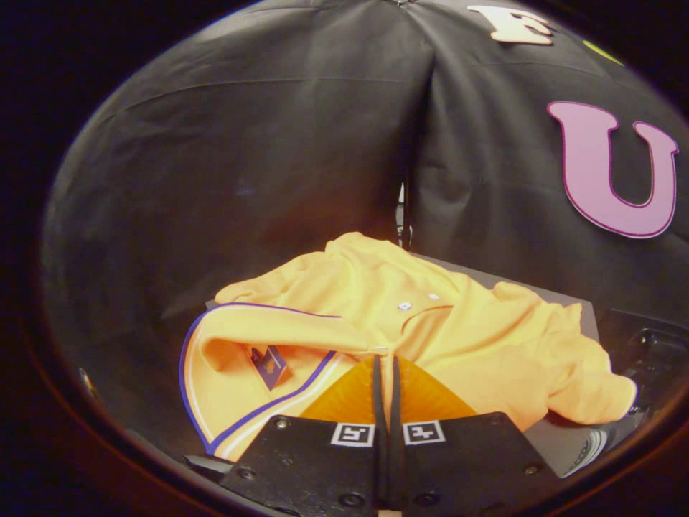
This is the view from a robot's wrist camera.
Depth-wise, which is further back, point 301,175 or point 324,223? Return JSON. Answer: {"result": "point 324,223"}
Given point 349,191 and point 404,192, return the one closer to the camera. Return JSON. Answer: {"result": "point 349,191"}
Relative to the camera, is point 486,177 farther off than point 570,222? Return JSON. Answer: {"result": true}
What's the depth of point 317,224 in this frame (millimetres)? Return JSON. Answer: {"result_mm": 460}
